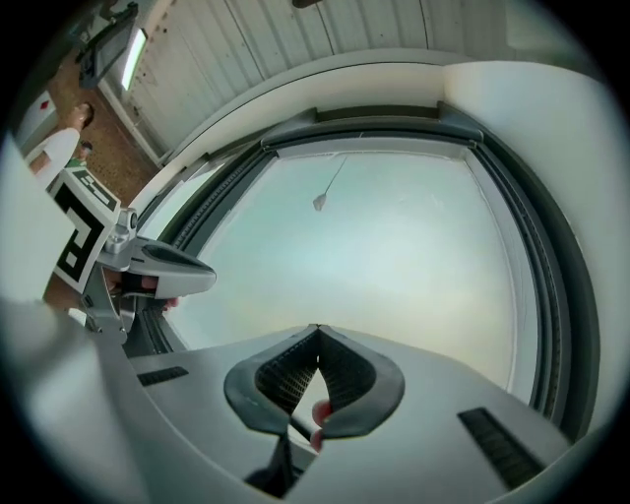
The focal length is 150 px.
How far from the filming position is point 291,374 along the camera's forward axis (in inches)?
3.01

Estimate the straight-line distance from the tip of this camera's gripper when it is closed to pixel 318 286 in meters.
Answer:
0.140

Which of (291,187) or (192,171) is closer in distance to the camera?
(291,187)

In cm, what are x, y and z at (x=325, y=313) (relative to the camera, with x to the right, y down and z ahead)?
(1.1, 9.4, 21.8)

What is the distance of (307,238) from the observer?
0.312 metres

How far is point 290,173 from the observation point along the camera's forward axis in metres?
0.506

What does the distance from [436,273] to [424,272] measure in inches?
0.82

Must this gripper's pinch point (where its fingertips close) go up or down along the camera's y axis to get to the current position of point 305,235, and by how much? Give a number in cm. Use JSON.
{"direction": "up", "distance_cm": 8.8}

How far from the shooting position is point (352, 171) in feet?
1.365

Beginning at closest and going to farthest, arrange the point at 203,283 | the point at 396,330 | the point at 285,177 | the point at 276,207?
the point at 203,283 < the point at 396,330 < the point at 276,207 < the point at 285,177

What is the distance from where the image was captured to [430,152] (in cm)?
37.9

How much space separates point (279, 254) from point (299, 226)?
8.0cm

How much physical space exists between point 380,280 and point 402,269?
0.042 meters

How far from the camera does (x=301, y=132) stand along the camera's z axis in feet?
1.566

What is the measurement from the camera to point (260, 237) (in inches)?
13.89

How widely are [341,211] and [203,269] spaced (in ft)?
0.940

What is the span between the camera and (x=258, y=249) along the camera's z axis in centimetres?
33.2

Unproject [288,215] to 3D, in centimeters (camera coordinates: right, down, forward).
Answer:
(-7.6, -9.5, 37.3)

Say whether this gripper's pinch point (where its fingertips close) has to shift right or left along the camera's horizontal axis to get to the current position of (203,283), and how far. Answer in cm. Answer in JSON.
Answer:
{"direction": "left", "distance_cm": 12.3}

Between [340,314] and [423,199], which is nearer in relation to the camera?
[340,314]

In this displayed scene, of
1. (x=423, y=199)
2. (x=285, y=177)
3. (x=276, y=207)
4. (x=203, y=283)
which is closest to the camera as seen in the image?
(x=203, y=283)

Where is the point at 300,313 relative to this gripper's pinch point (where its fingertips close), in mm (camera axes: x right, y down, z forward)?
(-21, 46, 121)

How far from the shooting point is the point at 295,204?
1.283 ft

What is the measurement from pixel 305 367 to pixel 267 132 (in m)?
0.907

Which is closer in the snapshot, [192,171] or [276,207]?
[276,207]

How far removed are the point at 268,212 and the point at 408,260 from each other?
36.7 cm

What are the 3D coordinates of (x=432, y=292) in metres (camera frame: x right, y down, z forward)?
(0.174, 0.062, 0.191)
